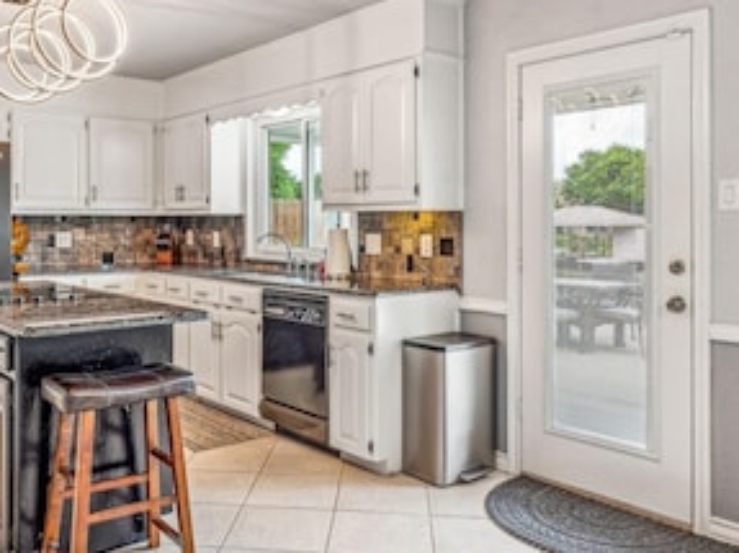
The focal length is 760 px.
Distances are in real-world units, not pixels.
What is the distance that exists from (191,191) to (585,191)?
3.12 m

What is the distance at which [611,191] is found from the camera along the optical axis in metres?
3.42

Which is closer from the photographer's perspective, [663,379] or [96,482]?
[96,482]

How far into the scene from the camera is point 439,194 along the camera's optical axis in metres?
3.90

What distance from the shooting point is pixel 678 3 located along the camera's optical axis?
10.3 feet

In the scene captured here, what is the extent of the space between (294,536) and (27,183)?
348cm

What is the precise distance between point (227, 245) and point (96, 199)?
106 cm

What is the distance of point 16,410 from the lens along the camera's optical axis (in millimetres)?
2552

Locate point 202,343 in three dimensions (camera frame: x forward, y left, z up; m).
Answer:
(4.94, 1.12, -0.44)

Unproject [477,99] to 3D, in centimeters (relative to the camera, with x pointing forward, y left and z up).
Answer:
(391, -54, 92)

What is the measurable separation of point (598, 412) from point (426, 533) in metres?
0.98

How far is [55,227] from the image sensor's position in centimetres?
564

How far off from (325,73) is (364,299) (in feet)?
4.76

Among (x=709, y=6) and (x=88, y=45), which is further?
(x=709, y=6)

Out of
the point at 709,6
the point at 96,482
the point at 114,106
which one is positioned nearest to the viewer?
the point at 96,482

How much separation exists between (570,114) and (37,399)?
101 inches

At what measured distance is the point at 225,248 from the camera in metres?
5.85

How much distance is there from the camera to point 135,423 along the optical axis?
9.13 feet

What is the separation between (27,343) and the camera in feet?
8.46

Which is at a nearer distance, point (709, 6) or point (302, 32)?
point (709, 6)

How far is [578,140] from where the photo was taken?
352cm

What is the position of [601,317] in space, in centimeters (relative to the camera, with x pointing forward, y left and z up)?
(349, -101, -17)

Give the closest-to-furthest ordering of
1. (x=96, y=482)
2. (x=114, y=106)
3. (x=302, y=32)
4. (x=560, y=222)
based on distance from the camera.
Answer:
(x=96, y=482)
(x=560, y=222)
(x=302, y=32)
(x=114, y=106)
